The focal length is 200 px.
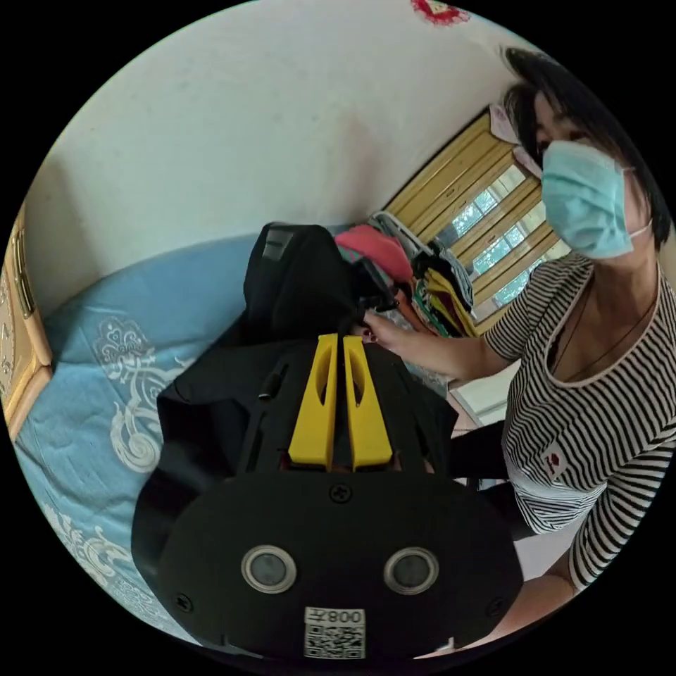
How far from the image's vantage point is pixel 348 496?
0.153 ft

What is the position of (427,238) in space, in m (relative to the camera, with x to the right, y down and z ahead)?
(0.639, -0.791, 1.289)

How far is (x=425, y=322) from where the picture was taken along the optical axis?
2.914ft

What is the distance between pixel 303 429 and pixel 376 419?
1.13 inches

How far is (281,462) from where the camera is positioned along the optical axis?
0.059 meters

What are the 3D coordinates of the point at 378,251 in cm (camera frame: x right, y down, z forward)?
(16.2, -41.8, 83.8)

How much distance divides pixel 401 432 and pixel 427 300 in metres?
0.926

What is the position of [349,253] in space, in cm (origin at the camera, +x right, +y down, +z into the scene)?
(3.0, -39.8, 82.7)

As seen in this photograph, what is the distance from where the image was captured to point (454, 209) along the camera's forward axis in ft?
3.630

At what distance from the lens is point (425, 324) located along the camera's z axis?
88.9 cm

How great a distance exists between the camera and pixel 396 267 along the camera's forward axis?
2.812 feet

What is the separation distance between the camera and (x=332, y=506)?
0.142 feet

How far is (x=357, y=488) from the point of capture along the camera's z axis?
0.157 feet

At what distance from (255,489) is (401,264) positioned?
0.951m

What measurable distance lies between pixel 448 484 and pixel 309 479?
0.043 meters

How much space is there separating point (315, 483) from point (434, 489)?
36mm

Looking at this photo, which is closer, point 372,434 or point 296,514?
point 296,514

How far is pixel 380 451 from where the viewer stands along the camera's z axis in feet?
0.209

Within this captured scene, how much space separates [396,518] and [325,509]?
20 mm

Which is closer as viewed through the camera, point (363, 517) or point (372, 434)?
point (363, 517)
